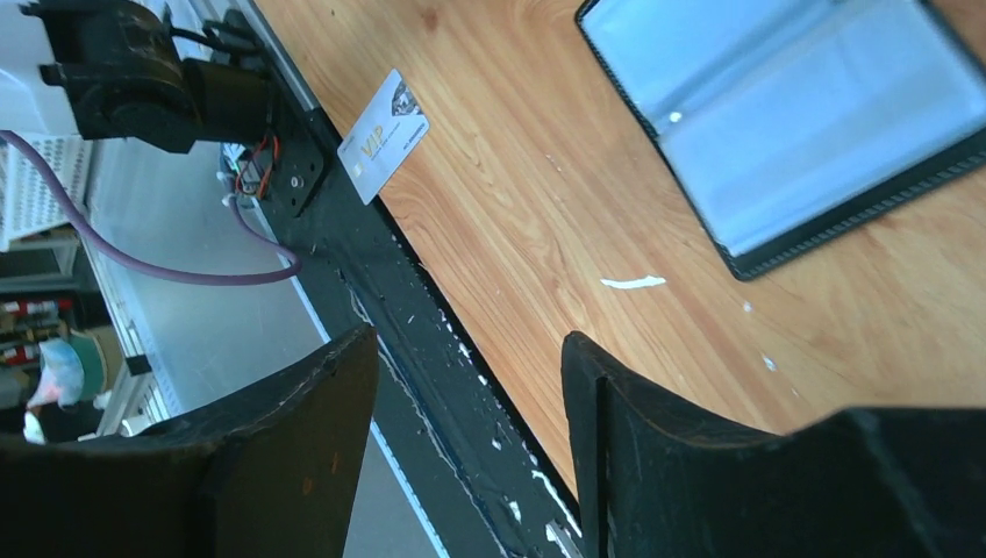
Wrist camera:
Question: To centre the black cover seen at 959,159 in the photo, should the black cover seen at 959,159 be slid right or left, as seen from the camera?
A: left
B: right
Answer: A

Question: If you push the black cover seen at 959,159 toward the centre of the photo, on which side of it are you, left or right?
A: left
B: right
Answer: B

